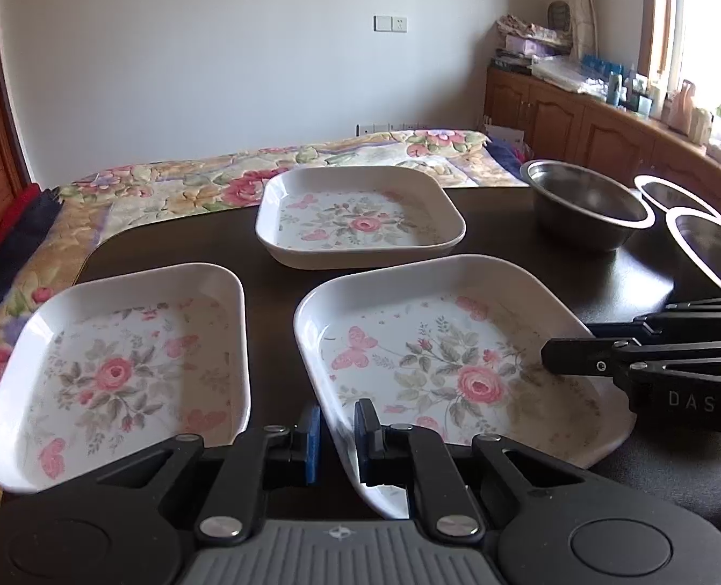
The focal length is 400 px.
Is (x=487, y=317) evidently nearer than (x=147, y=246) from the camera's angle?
Yes

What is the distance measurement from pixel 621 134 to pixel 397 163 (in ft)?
3.085

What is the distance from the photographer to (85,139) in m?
1.541

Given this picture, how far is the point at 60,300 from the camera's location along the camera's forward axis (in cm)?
20.4

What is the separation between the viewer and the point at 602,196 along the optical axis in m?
0.333

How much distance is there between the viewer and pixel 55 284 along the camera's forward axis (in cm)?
58.6

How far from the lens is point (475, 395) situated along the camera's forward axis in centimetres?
17.6

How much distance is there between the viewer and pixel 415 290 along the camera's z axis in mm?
215

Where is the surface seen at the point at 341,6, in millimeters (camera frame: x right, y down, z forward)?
(-73, -1382, 1564)

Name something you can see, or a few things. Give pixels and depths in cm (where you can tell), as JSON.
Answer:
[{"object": "nearest-centre bowl", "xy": [585, 211]}, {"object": "flowered bed", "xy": [242, 181], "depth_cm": 102.9}]

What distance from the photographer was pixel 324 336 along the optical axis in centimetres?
19.4

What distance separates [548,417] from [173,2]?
2.029 metres

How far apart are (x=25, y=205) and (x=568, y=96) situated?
2.015m

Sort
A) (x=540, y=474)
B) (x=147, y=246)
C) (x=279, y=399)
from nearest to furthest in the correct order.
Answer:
(x=540, y=474), (x=279, y=399), (x=147, y=246)

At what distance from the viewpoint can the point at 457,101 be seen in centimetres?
201.8

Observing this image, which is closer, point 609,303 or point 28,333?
point 28,333

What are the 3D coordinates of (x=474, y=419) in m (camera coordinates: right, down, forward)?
(0.051, 0.056, 0.167)

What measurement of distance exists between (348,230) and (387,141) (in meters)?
1.075
